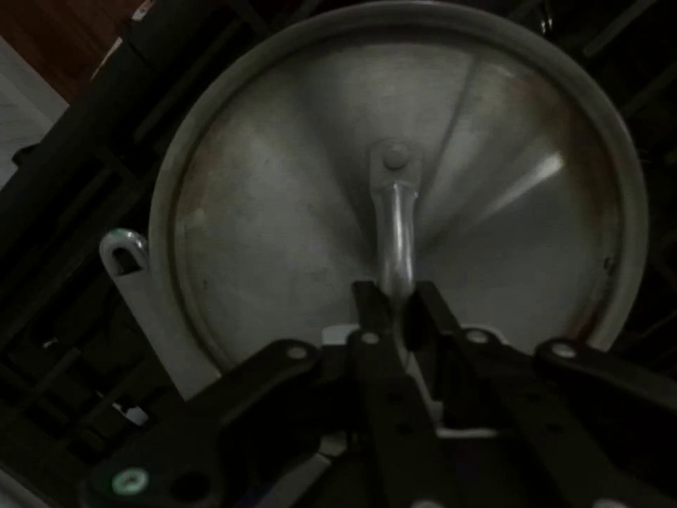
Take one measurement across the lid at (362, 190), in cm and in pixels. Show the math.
Physical size ≈ 17.9 cm
Edge pixels: (150, 215), (637, 158)
Size in pixels = √((637 − 150)² + (215 − 158)²) = 490 px
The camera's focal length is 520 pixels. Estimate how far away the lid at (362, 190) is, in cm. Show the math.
Distance from the camera = focal length × physical size ÷ size in pixels = 520 × 17.9 ÷ 490 = 19.0 cm
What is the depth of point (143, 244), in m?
0.287
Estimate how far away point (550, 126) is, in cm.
18.6
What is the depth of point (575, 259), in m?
0.193
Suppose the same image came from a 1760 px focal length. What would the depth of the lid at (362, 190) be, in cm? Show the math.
Distance from the camera = focal length × physical size ÷ size in pixels = 1760 × 17.9 ÷ 490 = 64.3 cm
